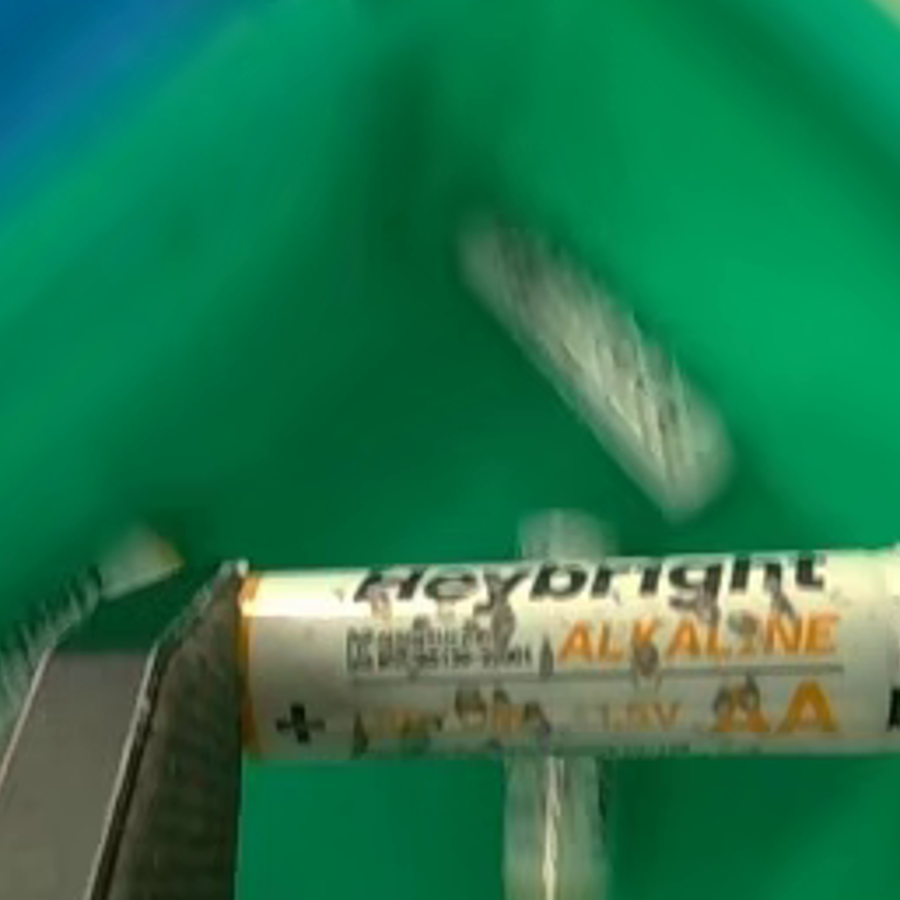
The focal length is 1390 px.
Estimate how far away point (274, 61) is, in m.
0.142
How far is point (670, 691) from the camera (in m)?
0.093
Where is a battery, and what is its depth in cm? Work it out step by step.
Position in the image: (583, 653)
Edges: (586, 563), (594, 755)
Size in pixels = sqrt((594 - 586)^2 + (755 - 563)^2) = 192 px
True size ≈ 1.3 cm
Depth = focal length * true size / size in pixels = 1390 * 1.3 / 192 = 9.4 cm
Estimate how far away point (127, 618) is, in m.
0.087
